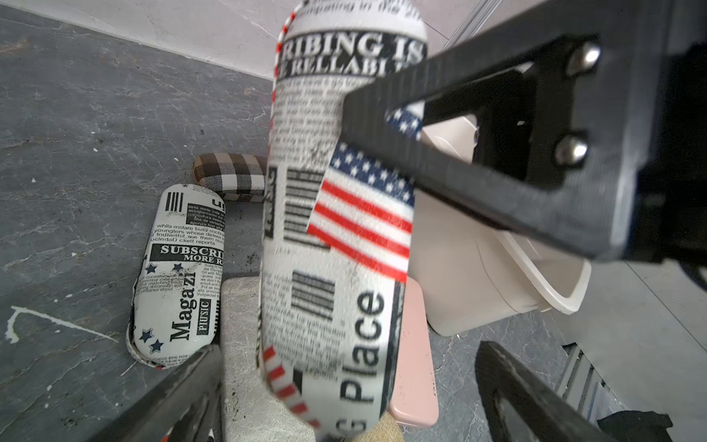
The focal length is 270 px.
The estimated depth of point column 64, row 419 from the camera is 7.0 in.
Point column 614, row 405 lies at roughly 22.4 in from the camera.
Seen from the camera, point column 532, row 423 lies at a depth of 2.6 in.
